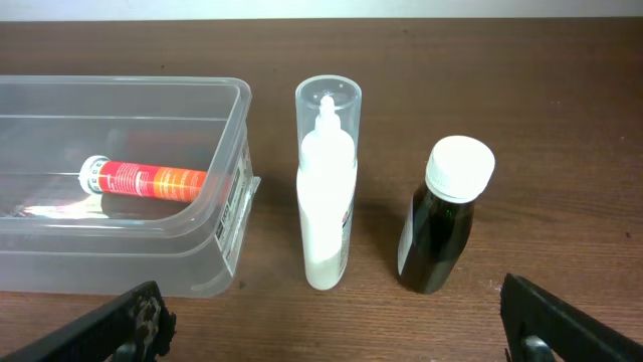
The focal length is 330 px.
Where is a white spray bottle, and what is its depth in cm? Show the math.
Location: (329, 94)
Endpoints: (296, 182), (355, 182)
Size in the image = 355 - 296 = 59 px
Physical size: about 2.9 cm
Depth = focal length * physical size / size in the image = 330 * 2.9 / 59 = 16.2 cm
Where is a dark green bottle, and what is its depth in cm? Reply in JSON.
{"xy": [460, 165], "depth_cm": 15.4}
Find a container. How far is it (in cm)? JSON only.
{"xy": [87, 242], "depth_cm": 16.7}
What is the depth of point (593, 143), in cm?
32.8
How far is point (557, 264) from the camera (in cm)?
23.8
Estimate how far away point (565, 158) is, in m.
0.314
